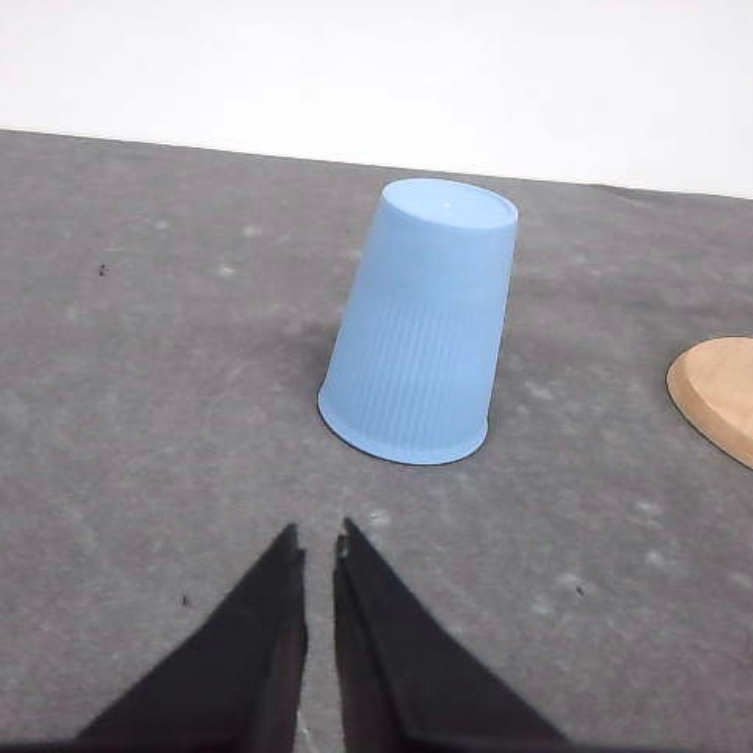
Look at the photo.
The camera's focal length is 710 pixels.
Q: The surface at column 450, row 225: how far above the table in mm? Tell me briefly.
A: It's 110 millimeters up.
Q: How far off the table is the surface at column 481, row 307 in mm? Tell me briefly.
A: Its height is 76 millimeters.
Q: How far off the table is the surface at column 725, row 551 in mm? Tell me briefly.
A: Its height is 0 millimeters.
